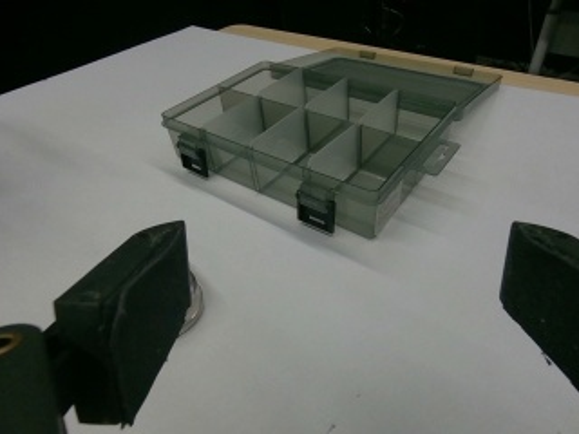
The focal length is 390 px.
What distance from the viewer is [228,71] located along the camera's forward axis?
19.03 inches

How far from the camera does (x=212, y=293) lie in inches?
9.09

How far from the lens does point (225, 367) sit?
0.196 metres

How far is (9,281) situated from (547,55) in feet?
5.698

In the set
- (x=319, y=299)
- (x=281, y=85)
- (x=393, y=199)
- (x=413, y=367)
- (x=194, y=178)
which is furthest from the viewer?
(x=281, y=85)

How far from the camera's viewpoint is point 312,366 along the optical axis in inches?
7.53

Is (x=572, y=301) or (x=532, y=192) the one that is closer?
(x=572, y=301)

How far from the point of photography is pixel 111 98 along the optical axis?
0.453 m

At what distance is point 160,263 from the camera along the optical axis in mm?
79

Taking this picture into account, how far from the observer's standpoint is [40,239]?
28.1cm

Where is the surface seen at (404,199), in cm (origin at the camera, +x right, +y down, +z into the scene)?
(8.1, -1.2, 27.3)

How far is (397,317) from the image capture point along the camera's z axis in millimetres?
207

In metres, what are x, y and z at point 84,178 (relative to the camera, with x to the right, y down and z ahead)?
(-0.170, -0.032, 0.334)

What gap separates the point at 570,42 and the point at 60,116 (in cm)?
165.2

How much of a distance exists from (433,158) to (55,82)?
0.479 meters

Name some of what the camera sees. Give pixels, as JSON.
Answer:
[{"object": "case", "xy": [275, 147]}, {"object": "box", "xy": [326, 136]}]

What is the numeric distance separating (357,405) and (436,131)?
187mm

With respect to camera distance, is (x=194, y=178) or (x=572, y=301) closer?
(x=572, y=301)
